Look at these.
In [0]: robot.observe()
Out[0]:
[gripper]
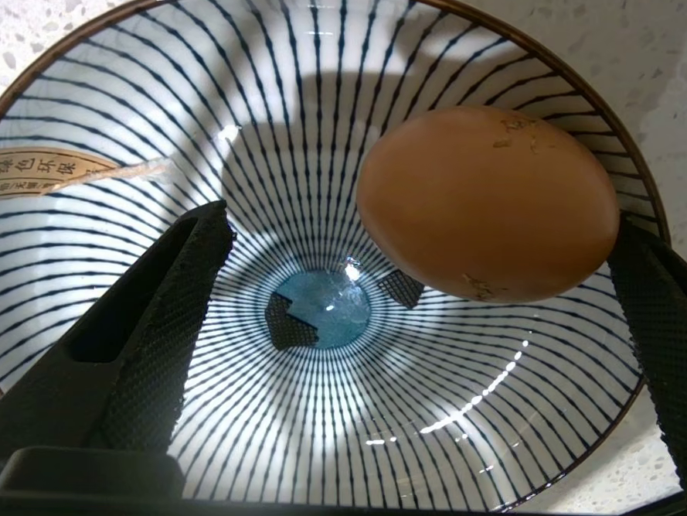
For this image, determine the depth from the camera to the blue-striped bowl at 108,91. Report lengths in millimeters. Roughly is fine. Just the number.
110
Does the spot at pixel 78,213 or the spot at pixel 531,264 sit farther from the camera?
spot at pixel 78,213
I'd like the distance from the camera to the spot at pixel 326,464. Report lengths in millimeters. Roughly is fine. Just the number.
179
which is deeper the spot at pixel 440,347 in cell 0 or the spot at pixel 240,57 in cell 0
spot at pixel 440,347 in cell 0
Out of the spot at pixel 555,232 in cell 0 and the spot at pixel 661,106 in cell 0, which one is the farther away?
spot at pixel 661,106 in cell 0
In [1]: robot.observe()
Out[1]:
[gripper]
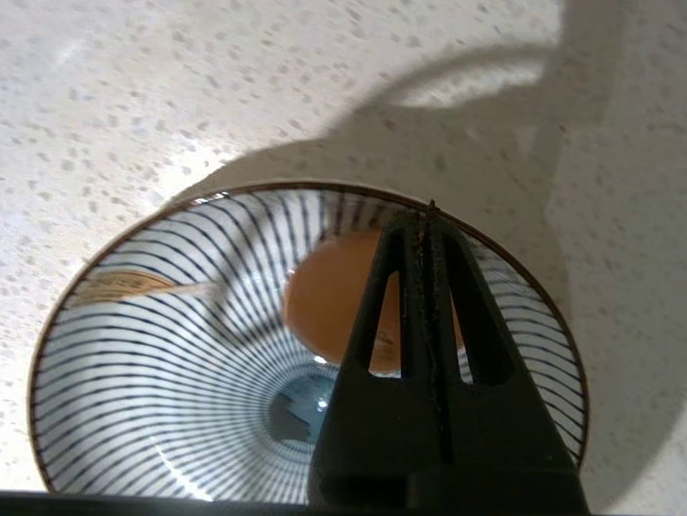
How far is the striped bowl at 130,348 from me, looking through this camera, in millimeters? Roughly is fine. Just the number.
173
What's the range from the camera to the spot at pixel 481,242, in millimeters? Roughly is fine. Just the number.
143
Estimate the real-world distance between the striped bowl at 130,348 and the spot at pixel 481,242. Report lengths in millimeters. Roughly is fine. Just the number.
121
